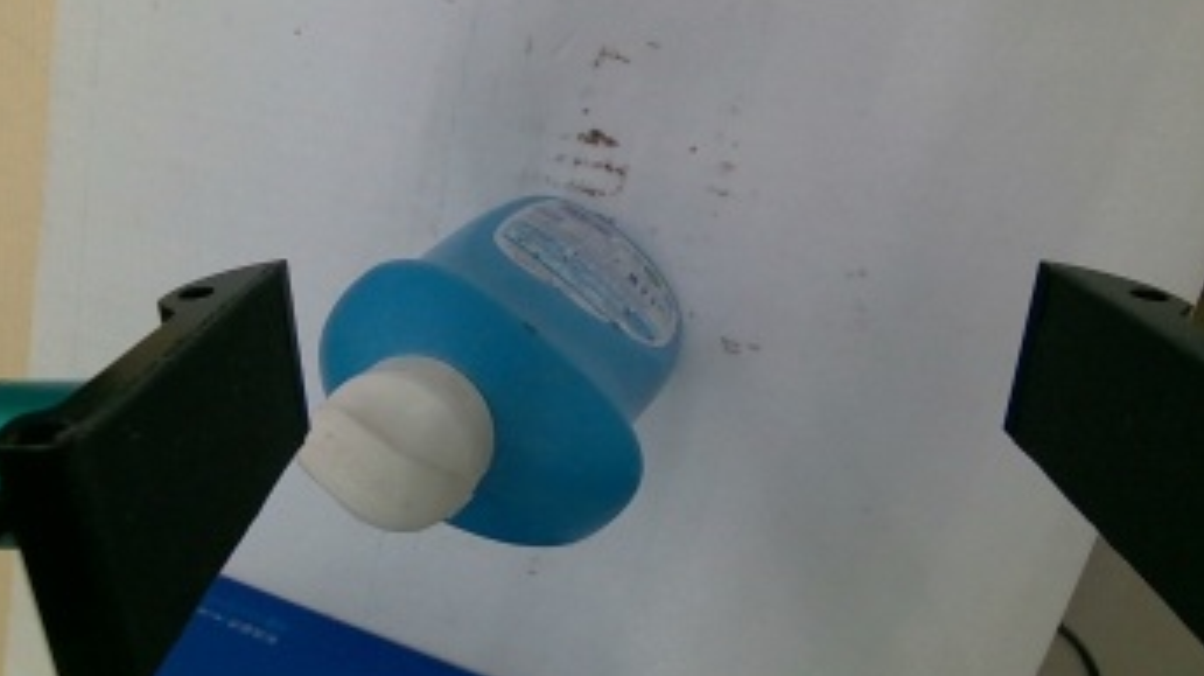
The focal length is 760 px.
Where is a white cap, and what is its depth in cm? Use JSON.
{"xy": [400, 443], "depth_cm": 13.5}
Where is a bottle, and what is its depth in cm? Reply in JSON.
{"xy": [502, 341], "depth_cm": 16.4}
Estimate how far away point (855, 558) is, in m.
0.33
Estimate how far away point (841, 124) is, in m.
0.30
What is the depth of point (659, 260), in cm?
32.1
